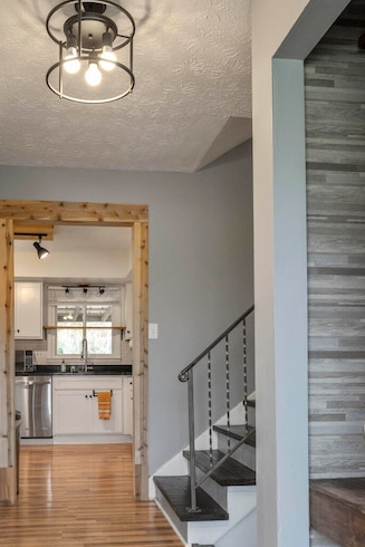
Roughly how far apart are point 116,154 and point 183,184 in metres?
0.64

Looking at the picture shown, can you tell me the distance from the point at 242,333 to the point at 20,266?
14.2 ft

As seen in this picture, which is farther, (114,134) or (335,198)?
(114,134)

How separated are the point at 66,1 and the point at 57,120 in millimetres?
1119

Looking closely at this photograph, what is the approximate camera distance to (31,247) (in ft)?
23.2

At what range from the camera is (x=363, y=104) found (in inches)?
87.2

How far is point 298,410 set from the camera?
1.84 metres

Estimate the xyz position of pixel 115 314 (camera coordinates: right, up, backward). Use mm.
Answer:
(-1056, -660, -8105)

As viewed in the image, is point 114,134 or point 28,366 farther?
point 28,366

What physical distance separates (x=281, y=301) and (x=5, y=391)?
8.50 feet

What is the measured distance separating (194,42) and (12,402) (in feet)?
8.75

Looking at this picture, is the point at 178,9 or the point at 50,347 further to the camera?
the point at 50,347

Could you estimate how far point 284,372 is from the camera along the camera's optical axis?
6.11ft

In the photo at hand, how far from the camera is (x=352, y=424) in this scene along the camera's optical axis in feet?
6.38

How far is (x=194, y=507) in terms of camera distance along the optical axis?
286cm

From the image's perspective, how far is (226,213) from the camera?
4.33 metres

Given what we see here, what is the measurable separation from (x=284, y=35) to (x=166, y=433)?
2.78 m

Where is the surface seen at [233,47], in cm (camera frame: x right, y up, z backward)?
(22, 101, -270)

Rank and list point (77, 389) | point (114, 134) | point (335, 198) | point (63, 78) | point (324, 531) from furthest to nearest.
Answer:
point (77, 389), point (114, 134), point (63, 78), point (335, 198), point (324, 531)

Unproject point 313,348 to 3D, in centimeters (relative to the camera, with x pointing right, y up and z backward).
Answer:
(47, -29, -196)

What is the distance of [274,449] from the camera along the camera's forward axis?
1.84 metres

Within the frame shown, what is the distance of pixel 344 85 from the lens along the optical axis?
2199mm

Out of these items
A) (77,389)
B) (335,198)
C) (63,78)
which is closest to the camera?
(335,198)
